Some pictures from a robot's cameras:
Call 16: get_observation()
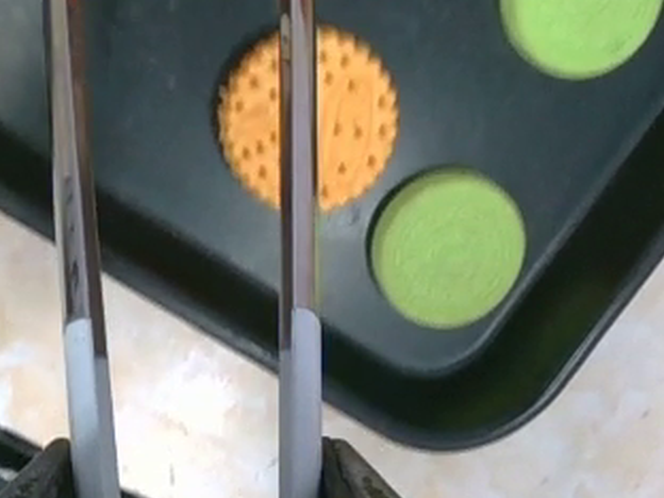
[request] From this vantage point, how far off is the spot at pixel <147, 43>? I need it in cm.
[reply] about 24.2 cm
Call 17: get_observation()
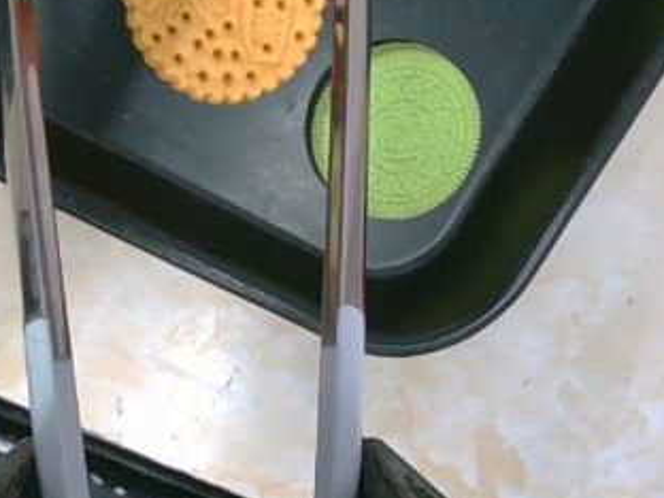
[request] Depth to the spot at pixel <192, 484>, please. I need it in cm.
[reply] about 26.8 cm
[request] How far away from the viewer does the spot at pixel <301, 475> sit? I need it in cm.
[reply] about 27.6 cm
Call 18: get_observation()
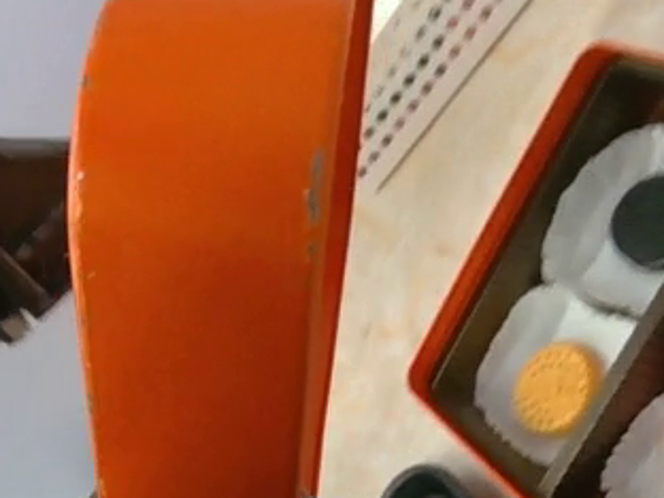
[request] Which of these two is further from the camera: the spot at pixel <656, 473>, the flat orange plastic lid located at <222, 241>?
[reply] the spot at pixel <656, 473>
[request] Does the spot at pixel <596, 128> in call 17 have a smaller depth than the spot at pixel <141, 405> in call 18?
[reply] no
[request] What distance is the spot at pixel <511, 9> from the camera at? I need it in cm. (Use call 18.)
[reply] about 61.1 cm
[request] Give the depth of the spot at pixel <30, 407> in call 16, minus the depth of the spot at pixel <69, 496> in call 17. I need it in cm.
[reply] 13.6 cm
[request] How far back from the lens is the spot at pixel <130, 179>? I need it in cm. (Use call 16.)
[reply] about 24.9 cm
